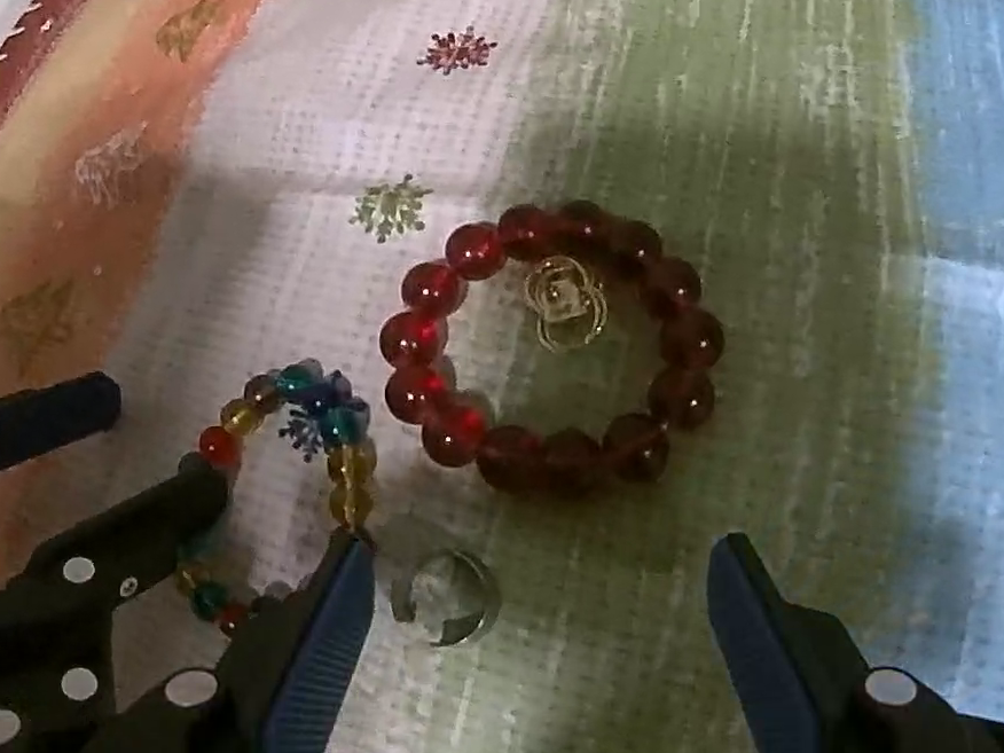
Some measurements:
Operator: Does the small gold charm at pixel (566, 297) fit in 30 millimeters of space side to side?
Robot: yes
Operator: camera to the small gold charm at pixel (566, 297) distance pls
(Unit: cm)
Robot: 15.8 centimeters
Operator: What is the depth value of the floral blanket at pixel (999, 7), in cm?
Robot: 16.1 centimeters
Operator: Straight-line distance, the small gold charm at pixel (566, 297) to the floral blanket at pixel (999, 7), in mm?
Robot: 166 millimeters
